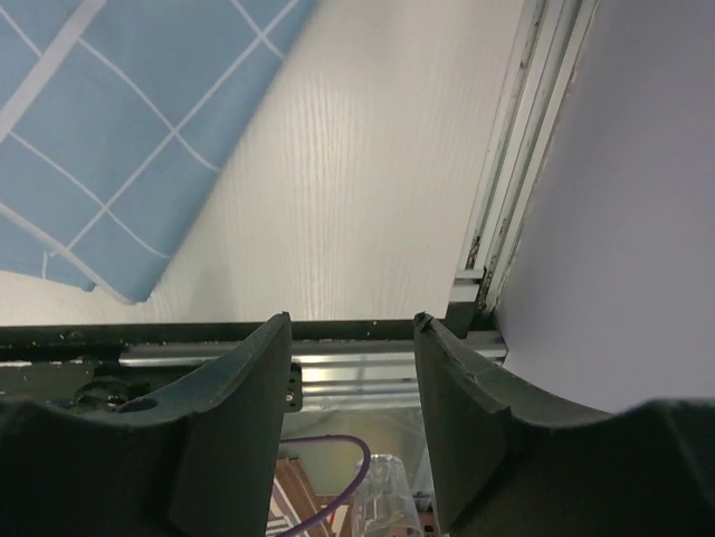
I'd like to know the distance between the spot at [194, 171] and the spot at [97, 397]. I need it in centimetres. Tell me briefly. It comes to 26.9 cm.
Which is further into the scene, the spot at [337, 17] or the spot at [194, 171]? Tell me briefly. The spot at [194, 171], by depth.
how far the spot at [337, 17] from the spot at [559, 38]
I need it in centimetres. Tell me briefly. 16.8 cm or so.
I need the depth offset of the spot at [396, 492] relative to the spot at [559, 38], please. I need it in centimetres. Tell me briefly. 21.4 cm farther.
Is the distance from the camera to the spot at [97, 397] smaller than the distance from the camera to the spot at [106, 124]? no
What distance is the spot at [326, 90] from the camera at? I need it in centimetres. Tell me briefly. Approximately 28.1 cm.
